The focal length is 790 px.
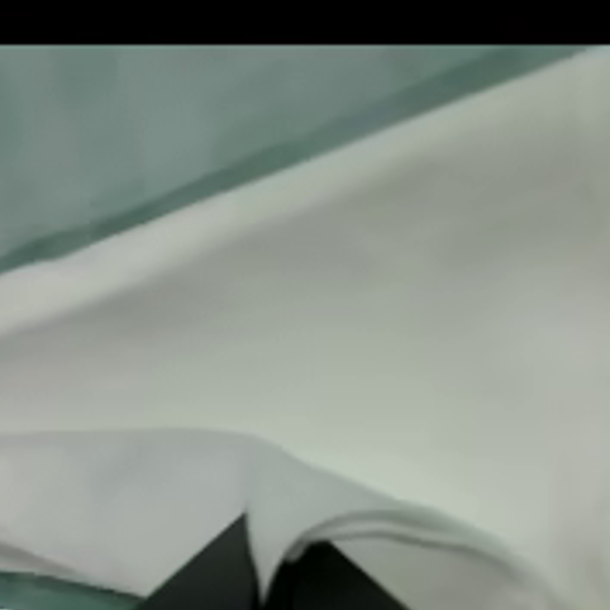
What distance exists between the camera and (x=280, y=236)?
278 mm

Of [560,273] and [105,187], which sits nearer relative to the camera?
[560,273]

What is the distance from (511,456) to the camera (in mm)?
237

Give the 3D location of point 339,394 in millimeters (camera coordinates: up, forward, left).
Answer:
(-31, 275, -12)

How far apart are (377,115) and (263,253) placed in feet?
0.214

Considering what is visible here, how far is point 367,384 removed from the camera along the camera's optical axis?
0.268 meters

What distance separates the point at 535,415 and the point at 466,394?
2.2 cm

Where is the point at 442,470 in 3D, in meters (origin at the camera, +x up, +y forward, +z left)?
(-0.053, 0.250, -0.044)

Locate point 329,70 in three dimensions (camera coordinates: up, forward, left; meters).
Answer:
(0.073, 0.254, -0.007)

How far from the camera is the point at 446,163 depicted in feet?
0.774

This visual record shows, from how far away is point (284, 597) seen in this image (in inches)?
6.40

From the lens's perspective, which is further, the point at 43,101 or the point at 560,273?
the point at 43,101

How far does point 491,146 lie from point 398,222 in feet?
0.123

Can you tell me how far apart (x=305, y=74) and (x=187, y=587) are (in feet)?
0.577

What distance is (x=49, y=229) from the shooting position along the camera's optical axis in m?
0.370

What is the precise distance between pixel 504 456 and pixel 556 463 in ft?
0.051

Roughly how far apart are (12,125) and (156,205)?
10.4cm

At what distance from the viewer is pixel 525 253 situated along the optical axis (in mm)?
233

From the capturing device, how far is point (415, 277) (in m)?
0.254

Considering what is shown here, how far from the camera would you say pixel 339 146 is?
257 millimetres
